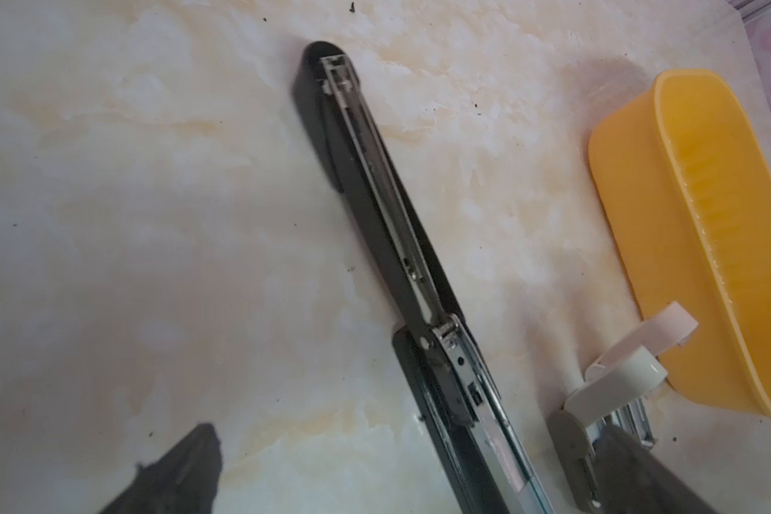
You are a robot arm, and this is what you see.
Q1. Suppose you drive the end effector forward by 30 inches. Would you still come up short of the yellow tub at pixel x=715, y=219?
A) No
B) Yes
A1. A)

Q2. left or right to line up w/ the yellow tub?
A) left
B) right
A2. B)

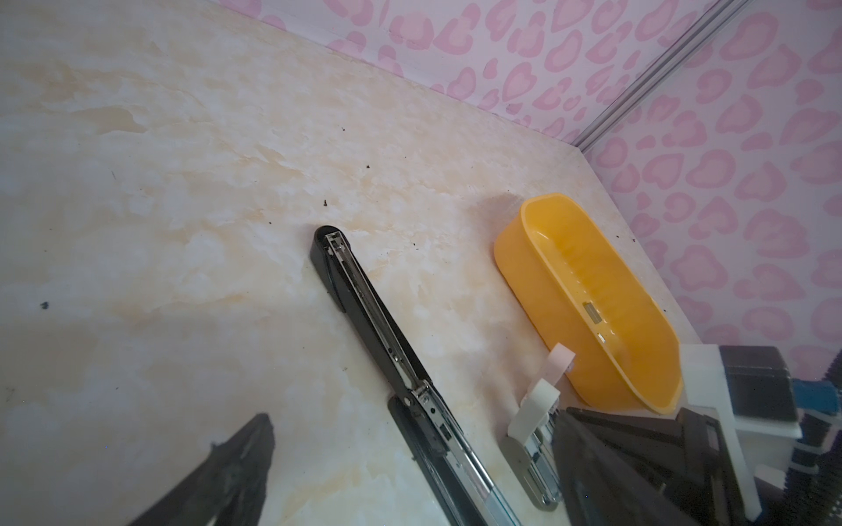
Q3. Suppose you drive the end effector forward by 20 inches. Would you still come up short of the yellow bin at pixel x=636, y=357?
A) No
B) Yes
A3. A)

Q4. left or right to line up w/ the yellow bin?
A) left
B) right
A4. B)

